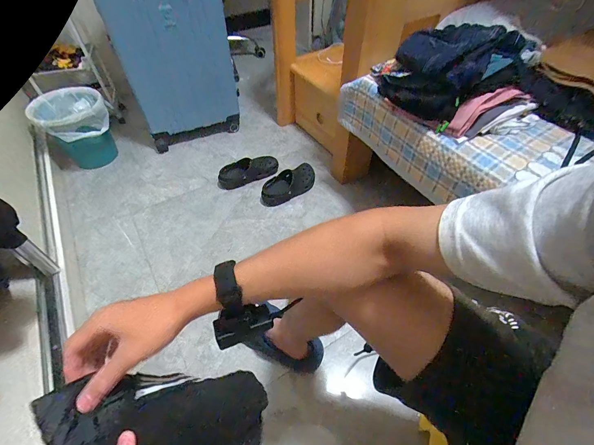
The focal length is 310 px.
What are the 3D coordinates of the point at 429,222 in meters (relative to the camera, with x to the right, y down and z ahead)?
(0.131, 0.000, 0.301)

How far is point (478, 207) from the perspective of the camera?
26.1cm

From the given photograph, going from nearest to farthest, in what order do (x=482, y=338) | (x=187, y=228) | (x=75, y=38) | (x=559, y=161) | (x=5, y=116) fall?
(x=482, y=338)
(x=559, y=161)
(x=187, y=228)
(x=5, y=116)
(x=75, y=38)

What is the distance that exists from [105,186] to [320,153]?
2.981 ft

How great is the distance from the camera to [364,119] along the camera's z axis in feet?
2.866

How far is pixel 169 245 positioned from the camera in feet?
3.421

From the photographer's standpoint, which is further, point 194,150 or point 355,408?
point 194,150

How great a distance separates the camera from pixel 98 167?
53.10 inches

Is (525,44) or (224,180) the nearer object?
(525,44)

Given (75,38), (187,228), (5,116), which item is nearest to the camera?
(187,228)

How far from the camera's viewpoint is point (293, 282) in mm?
336

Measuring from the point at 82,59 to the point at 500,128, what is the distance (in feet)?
5.619

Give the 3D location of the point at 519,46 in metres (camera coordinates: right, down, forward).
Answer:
(0.528, -0.418, 0.725)

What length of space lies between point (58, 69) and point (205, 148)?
815 mm

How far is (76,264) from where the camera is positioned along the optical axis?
3.219ft

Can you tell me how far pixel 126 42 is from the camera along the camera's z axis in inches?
46.57

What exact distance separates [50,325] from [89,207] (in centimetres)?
56.0

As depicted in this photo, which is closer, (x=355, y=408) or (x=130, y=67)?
(x=355, y=408)

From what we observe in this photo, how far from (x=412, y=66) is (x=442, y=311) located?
593 mm

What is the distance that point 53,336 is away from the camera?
0.744 metres

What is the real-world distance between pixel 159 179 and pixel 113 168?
251 millimetres

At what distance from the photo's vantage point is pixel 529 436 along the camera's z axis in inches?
11.37

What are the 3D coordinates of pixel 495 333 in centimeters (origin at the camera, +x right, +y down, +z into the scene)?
(27.1, 15.1, 41.7)
